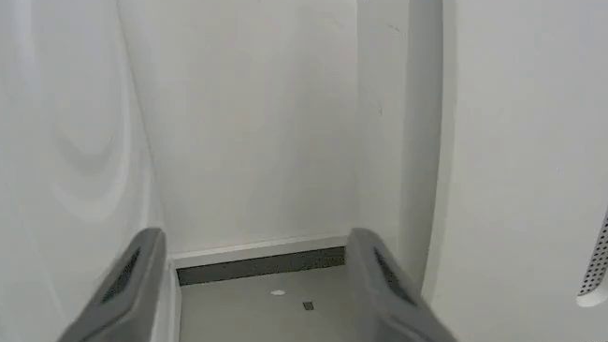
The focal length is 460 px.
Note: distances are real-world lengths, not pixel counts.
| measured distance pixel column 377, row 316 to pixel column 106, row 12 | 56.6 cm. |
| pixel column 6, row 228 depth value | 22.8 cm. |
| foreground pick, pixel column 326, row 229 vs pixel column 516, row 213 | Pixel column 516, row 213. |
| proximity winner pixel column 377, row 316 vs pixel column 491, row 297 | Pixel column 377, row 316. |
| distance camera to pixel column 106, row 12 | 54.5 cm. |
